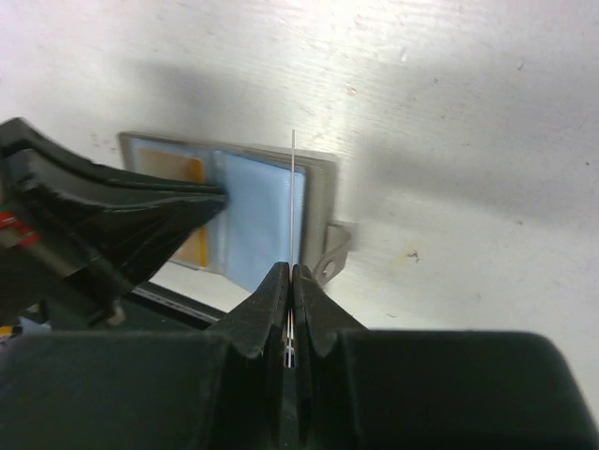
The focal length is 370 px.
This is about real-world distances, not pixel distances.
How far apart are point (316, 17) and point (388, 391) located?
203 millimetres

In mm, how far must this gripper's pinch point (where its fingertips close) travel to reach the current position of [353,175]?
94

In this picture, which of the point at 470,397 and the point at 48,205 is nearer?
the point at 470,397

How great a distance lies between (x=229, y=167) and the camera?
240 millimetres

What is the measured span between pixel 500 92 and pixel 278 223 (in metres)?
0.142

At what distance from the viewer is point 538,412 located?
2.9 cm

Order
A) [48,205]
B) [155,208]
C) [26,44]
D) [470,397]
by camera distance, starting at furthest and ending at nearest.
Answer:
1. [26,44]
2. [155,208]
3. [48,205]
4. [470,397]

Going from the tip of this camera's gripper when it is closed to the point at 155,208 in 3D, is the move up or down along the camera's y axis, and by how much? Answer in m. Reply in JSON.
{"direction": "up", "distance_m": 0.027}

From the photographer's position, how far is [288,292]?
0.121 meters

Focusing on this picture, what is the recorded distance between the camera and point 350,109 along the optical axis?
206 millimetres

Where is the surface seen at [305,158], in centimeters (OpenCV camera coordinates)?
(0.5, -4.0, 22.7)

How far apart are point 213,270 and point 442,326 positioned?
0.169 metres

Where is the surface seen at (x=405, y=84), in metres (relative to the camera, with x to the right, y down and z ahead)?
(0.056, -0.072, 0.191)

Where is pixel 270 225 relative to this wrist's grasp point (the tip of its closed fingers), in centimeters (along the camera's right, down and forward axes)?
(-1.5, -1.8, 9.3)

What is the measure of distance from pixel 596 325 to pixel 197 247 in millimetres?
256

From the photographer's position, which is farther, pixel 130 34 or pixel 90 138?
pixel 90 138

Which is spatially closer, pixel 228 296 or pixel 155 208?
pixel 155 208

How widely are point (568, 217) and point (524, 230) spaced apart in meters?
0.021

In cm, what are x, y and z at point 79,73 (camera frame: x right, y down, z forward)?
(-15.5, -10.7, 25.9)

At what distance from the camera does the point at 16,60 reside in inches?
10.77

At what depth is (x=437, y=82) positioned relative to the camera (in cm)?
18.6

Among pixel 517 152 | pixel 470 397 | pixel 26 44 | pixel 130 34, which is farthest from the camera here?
pixel 26 44

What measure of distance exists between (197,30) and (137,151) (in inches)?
3.91

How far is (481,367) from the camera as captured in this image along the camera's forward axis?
0.104ft

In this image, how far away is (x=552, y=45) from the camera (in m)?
0.164

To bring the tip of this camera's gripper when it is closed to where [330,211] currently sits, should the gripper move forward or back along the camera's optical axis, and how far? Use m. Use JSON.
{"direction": "forward", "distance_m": 0.087}

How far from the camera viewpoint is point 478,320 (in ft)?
0.762
